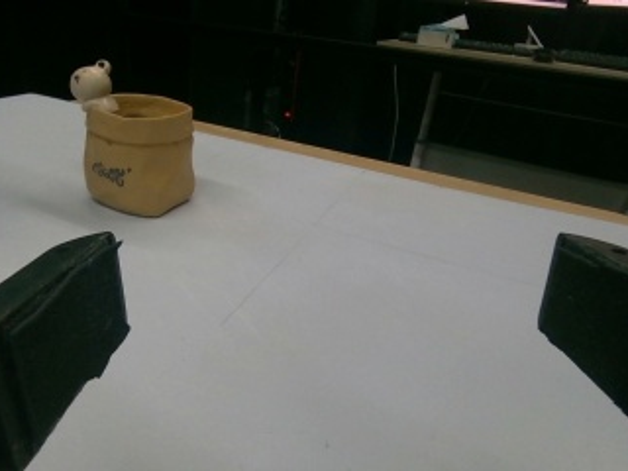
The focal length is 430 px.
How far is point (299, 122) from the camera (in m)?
2.06
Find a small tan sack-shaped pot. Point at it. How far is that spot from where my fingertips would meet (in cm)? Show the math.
Where the fingertips would meet: at (329, 260), depth ≈ 11.2 cm
Small tan sack-shaped pot: at (138, 138), depth ≈ 29.4 cm
Ahead = object depth - fingertip depth = 29.4 - 11.2 = 18.2 cm
Right of the fingertips ≈ -11.7 cm
Down from the fingertips ≈ -7.4 cm
Distance = sqrt(ahead^2 + right^2 + down^2) = sqrt(18.2^2 + (-11.7)^2 + (-7.4)^2) = 22.9 cm
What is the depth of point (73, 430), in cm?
16.8
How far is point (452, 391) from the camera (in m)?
0.20
